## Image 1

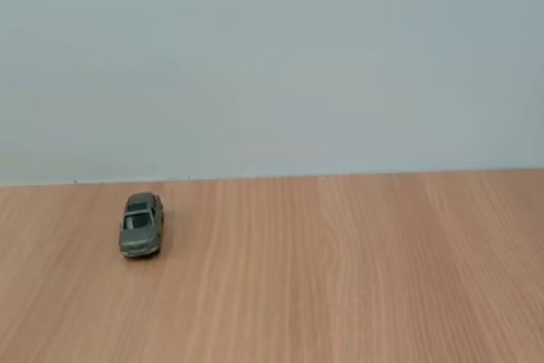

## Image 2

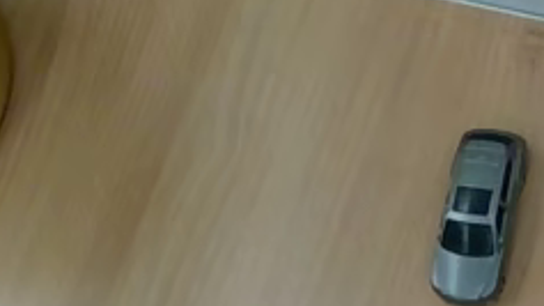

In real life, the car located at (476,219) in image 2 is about 65 millimetres long.
